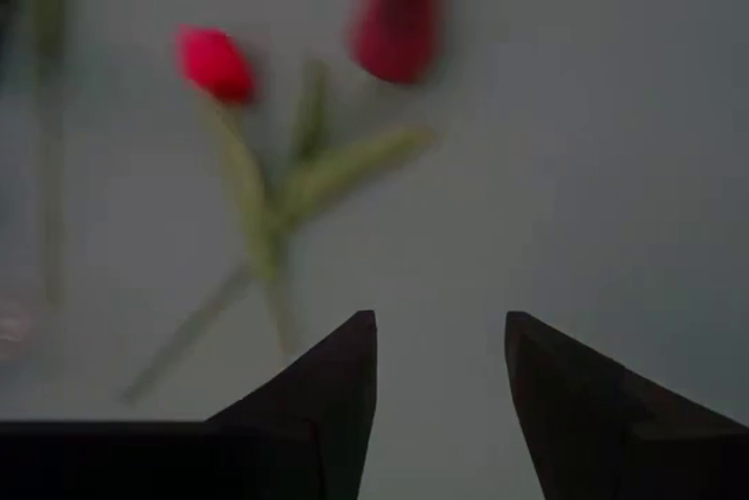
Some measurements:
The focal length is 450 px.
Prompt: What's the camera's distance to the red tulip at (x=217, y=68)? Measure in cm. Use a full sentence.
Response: The red tulip at (x=217, y=68) lies at roughly 23 cm from the camera.

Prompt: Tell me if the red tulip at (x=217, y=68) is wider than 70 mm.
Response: no

